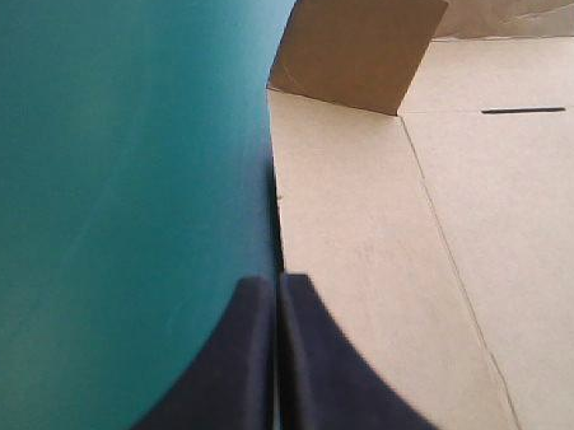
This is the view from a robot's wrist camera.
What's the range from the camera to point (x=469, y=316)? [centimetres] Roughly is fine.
about 32 cm
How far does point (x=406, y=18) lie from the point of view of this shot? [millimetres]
about 398 mm
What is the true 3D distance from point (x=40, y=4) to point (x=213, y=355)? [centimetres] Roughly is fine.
about 55 cm
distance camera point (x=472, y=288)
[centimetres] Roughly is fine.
about 34 cm
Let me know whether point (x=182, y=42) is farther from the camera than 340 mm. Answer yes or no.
yes
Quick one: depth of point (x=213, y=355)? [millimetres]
about 89 mm
